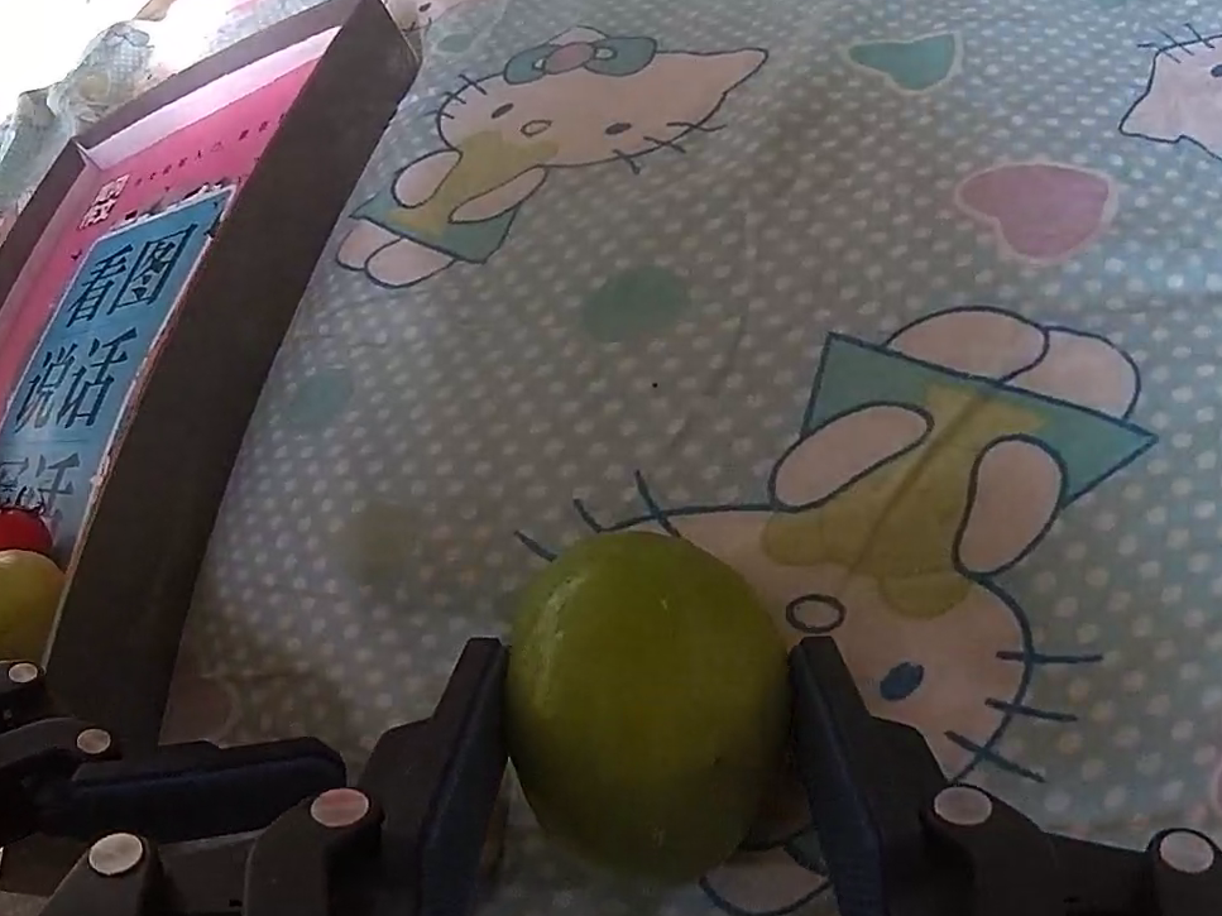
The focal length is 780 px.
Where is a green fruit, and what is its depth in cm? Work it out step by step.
Position in the image: (646, 655)
Edge pixels: (505, 687), (786, 722)
Size in the image = sqrt((786 - 505)^2 + (722 - 687)^2) = 283 px
Actual size: about 4.0 cm
Distance from the camera = focal length * actual size / size in the image = 780 * 4.0 / 283 = 11.0 cm
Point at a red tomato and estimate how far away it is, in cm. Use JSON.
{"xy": [6, 530], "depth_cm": 17.0}
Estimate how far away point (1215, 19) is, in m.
0.153
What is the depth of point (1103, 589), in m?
0.108
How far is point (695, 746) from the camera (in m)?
0.096
